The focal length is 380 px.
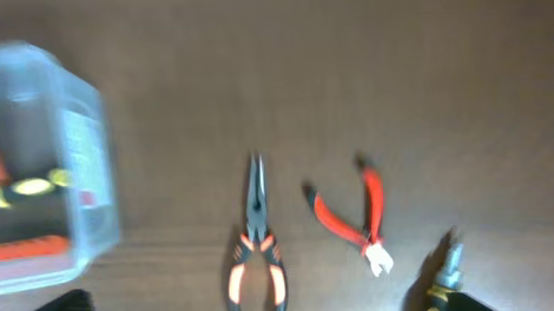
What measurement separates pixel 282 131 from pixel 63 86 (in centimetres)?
19.8

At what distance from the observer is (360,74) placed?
0.388 m

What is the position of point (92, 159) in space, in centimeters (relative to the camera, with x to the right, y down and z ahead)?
(-16.3, 0.4, 33.2)

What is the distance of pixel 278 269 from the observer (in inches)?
14.53

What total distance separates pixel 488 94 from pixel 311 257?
0.239 metres

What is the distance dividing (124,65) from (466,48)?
13.57 inches

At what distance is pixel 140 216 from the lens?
386mm

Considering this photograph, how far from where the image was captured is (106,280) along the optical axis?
1.261ft

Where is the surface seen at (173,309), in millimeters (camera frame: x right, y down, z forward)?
(-106, 158, 383)

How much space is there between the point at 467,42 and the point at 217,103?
0.256 m

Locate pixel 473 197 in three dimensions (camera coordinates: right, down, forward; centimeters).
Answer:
(19.5, 4.2, 38.3)

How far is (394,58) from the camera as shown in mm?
388

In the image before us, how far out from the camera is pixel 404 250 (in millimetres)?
382

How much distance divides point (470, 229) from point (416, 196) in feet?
0.208

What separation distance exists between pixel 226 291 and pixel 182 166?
135mm

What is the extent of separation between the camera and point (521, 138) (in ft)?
1.262

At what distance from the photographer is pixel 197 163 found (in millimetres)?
387

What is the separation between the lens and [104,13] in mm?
393
